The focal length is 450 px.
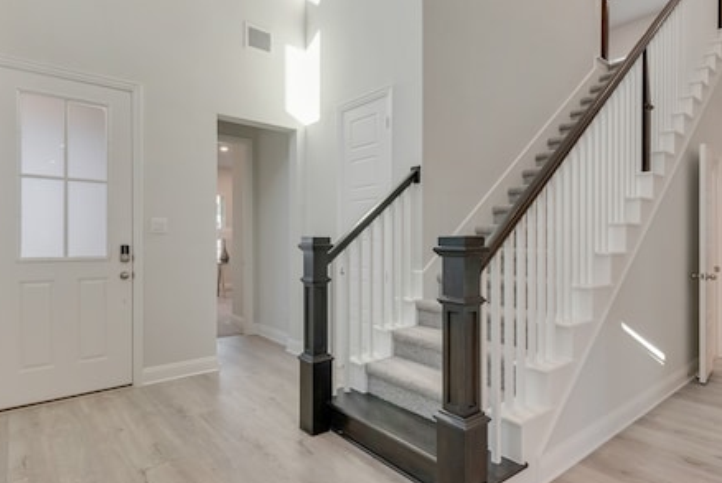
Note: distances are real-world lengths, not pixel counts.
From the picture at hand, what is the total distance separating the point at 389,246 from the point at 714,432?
2.16m

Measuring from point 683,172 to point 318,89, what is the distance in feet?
10.0

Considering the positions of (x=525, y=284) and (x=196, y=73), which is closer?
(x=525, y=284)

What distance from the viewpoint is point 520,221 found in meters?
2.00

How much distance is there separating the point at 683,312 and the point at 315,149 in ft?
10.7

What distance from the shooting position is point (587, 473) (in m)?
2.21

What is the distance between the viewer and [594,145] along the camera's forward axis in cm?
249

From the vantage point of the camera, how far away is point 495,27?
3580 mm

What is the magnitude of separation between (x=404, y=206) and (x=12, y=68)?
2735mm

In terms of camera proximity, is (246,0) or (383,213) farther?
(246,0)

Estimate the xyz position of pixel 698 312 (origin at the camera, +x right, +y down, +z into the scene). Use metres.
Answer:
(2.66, 0.56, 3.68)

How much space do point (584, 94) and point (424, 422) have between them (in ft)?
11.8

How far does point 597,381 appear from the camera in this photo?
2513 mm

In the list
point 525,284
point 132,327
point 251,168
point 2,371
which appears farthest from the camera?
point 251,168

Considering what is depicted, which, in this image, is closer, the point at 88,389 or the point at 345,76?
the point at 88,389

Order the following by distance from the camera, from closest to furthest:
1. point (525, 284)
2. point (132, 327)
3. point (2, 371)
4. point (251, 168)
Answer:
point (525, 284), point (2, 371), point (132, 327), point (251, 168)

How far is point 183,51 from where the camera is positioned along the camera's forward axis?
3580 mm

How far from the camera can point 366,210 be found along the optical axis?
12.0ft

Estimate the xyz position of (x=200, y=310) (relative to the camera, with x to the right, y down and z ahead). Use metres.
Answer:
(-1.34, 0.57, 3.70)

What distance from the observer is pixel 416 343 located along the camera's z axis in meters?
2.75

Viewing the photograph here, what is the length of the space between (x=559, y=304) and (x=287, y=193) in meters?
2.96

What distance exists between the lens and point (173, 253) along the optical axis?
3557 mm

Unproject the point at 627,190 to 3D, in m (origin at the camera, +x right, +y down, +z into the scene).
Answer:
(1.66, -0.32, 2.89)
